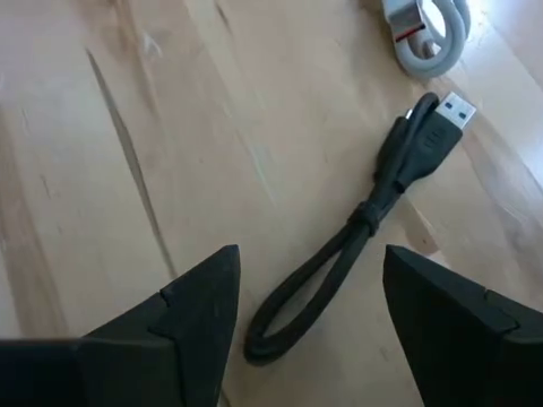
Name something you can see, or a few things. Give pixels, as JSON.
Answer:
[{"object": "black cable", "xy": [360, 221]}]

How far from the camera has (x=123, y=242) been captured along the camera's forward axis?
0.115 meters

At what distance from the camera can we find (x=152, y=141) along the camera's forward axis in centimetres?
13.1

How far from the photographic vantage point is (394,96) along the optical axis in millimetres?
148

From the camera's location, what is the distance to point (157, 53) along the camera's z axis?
145 millimetres

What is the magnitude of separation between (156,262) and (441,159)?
0.329 ft

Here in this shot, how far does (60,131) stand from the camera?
0.129 metres

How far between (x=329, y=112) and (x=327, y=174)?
0.027 m

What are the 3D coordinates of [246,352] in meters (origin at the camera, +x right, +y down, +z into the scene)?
(-0.007, 0.042, 0.105)

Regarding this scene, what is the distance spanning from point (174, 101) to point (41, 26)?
62 mm

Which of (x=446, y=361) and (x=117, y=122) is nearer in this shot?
(x=446, y=361)

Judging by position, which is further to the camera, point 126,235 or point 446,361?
point 126,235

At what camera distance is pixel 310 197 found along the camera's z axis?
128 millimetres

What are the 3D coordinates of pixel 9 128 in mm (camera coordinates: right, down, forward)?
(-90, -26, 128)

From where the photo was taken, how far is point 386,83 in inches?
5.92

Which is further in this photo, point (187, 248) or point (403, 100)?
point (403, 100)

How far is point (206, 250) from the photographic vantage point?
0.116m

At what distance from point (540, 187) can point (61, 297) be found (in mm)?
172
